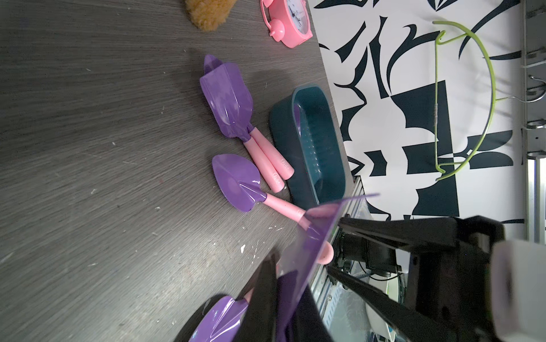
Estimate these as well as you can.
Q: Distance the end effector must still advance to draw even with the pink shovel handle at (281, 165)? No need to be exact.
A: Approximately 0.23 meters.
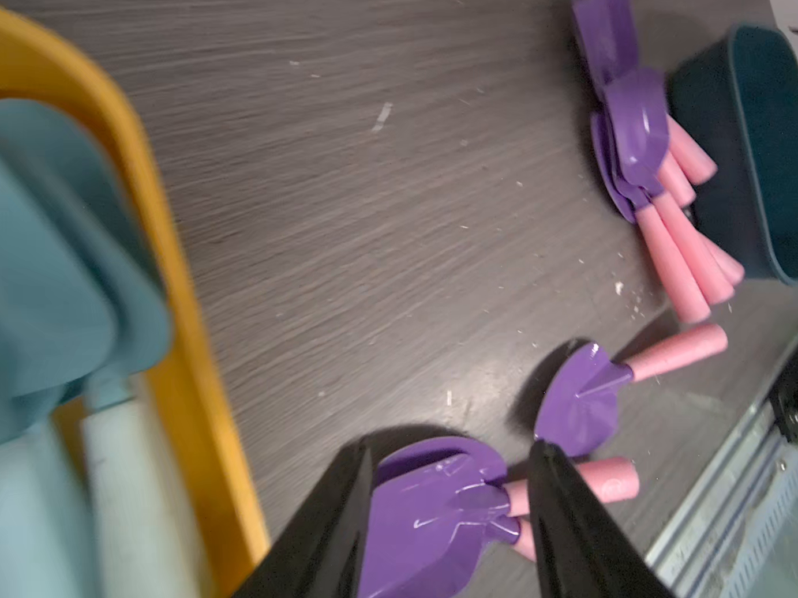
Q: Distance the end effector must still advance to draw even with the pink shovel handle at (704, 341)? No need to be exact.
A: Approximately 0.20 meters.
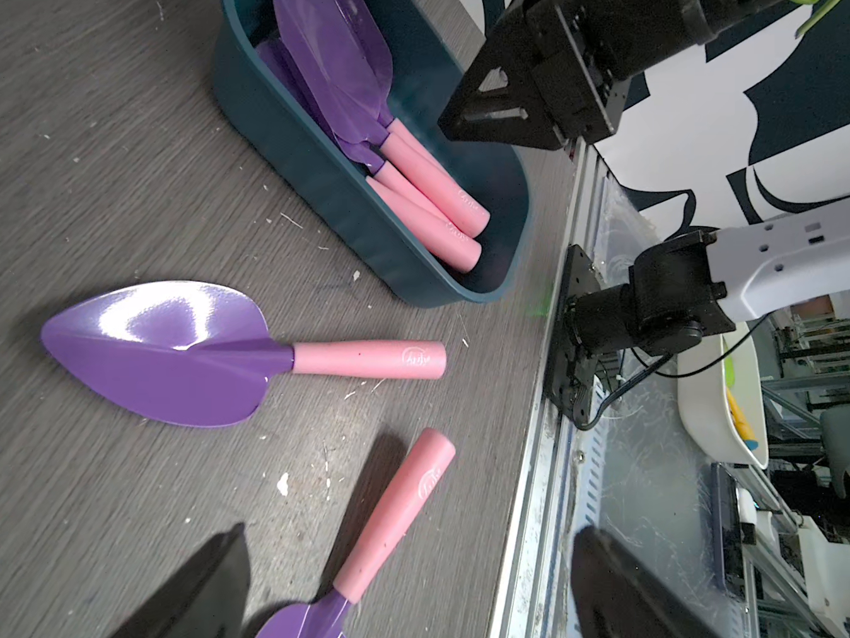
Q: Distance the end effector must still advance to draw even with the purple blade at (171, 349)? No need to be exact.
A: Approximately 0.12 meters.
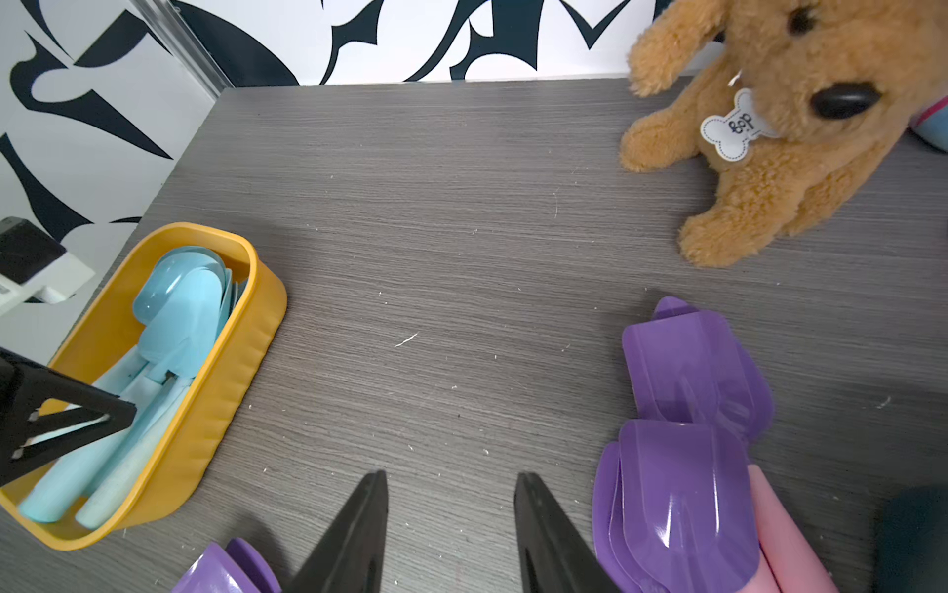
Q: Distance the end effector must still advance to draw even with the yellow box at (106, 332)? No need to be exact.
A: Approximately 0.21 meters.
